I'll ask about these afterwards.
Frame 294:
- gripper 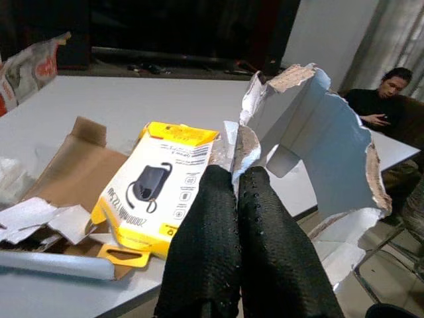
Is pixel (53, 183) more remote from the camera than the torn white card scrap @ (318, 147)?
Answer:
yes
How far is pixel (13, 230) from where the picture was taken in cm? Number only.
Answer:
20.9
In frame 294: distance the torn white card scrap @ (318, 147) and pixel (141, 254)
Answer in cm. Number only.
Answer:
17.5
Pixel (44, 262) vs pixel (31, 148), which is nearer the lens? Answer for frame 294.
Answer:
pixel (44, 262)
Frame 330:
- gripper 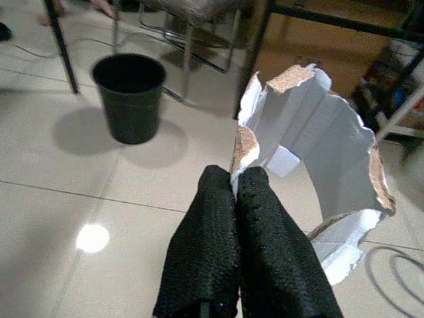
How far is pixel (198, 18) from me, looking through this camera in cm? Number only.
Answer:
92.3
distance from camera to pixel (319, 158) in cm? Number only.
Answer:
15.3
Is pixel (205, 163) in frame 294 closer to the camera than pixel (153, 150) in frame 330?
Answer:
yes
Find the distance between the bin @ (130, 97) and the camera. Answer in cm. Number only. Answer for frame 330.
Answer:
82.3
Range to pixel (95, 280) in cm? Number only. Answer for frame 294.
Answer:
22.5
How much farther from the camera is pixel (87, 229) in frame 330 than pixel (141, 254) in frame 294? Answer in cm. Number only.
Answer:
55.4
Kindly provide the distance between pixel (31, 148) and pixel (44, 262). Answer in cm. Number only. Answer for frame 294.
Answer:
24.8
